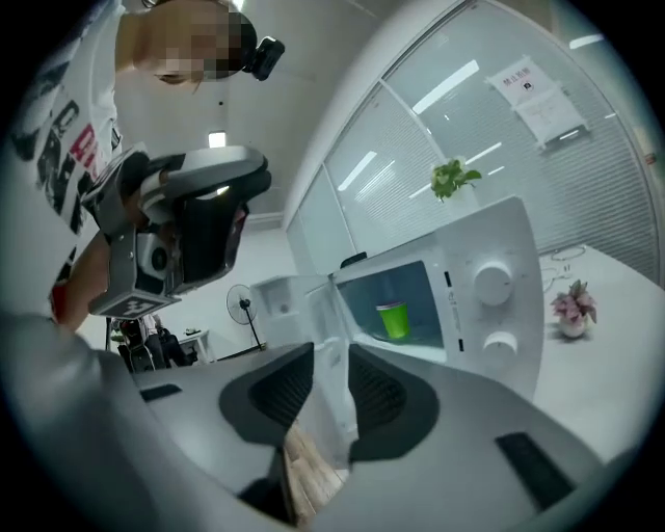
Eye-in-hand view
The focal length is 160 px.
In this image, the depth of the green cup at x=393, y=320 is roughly 0.332 meters.
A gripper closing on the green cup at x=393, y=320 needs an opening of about 0.058 meters.
